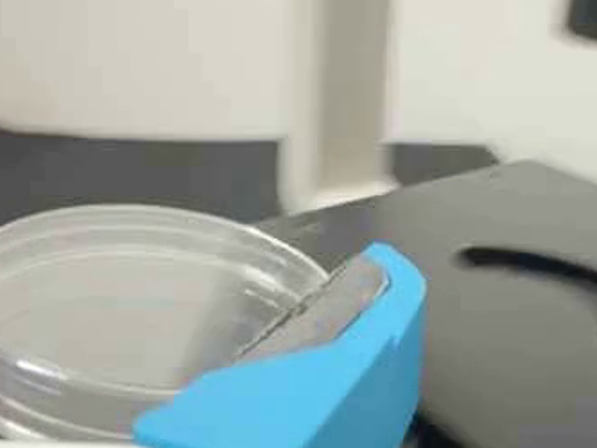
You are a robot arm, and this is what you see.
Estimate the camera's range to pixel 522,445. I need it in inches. That's 5.9 inches.
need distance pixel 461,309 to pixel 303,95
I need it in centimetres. Around 13.9 centimetres, point to point.
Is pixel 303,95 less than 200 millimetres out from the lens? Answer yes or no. No.
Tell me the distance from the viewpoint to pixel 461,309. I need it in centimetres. Approximately 19.3 centimetres.
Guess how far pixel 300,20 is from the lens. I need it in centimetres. Roughly 29.6 centimetres.
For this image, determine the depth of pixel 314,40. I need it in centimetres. I'd estimate 29.4 centimetres.
